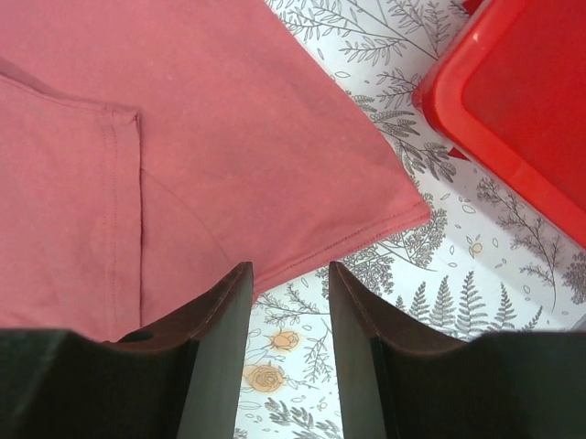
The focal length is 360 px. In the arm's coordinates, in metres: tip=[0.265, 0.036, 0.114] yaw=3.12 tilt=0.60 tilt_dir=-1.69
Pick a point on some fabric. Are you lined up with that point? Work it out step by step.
Fabric: at (251, 160)
Where the gripper would land if lowered straight down: (281, 211)
Offset right in the image ≈ -0.020 m
Offset up in the image ≈ 0.035 m
Image right, in the arm's axes = (cos(yaw), sin(yaw)) = (cos(3.12), sin(3.12)) = (-1.000, 0.022)
Image up, in the arm's axes = (-sin(yaw), cos(yaw)) = (-0.022, -1.000)
Move = offset right × image right + offset up × image up = -0.020 × (-1.000, 0.022) + 0.035 × (-0.022, -1.000) = (0.019, -0.035) m
Goal = tip + move = (0.265, 0.036) + (0.019, -0.035) = (0.284, 0.001) m
Length of the move = √(0.019² + (-0.035)²) = 0.040 m
Lined up (within 0.02 m)? 0.040 ≥ 0.02, so no
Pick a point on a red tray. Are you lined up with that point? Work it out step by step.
Red tray: at (504, 93)
Where the gripper would land if lowered straight down: (281, 211)
Offset right in the image ≈ 0.143 m
Offset up in the image ≈ 0.078 m
Image right, in the arm's axes = (cos(yaw), sin(yaw)) = (cos(3.12), sin(3.12)) = (-1.000, 0.022)
Image up, in the arm's axes = (-sin(yaw), cos(yaw)) = (-0.022, -1.000)
Move = offset right × image right + offset up × image up = 0.143 × (-1.000, 0.022) + 0.078 × (-0.022, -1.000) = (-0.145, -0.075) m
Goal = tip + move = (0.265, 0.036) + (-0.145, -0.075) = (0.120, -0.039) m
Length of the move = √((-0.145)² + (-0.075)²) = 0.163 m
Lined up (within 0.02 m)? 0.163 ≥ 0.02, so no
